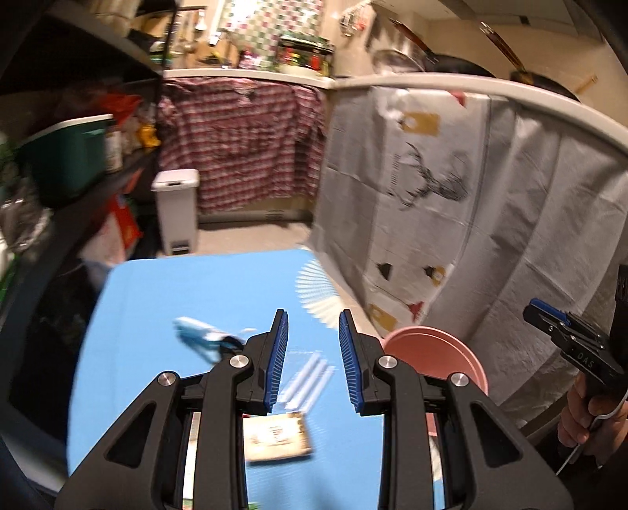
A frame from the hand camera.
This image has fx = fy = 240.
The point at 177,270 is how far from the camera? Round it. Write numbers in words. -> Forty-four centimetres.
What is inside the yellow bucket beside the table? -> The bucket beside the table is pink, not yellow, and its contents can't be made out clearly.
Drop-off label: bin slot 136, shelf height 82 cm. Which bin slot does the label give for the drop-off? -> Slot 136
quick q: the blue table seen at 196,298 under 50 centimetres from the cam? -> Yes.
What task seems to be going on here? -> Picking up or sorting small items on a table
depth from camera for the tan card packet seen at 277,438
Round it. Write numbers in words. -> Twenty centimetres.
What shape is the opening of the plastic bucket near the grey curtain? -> Round
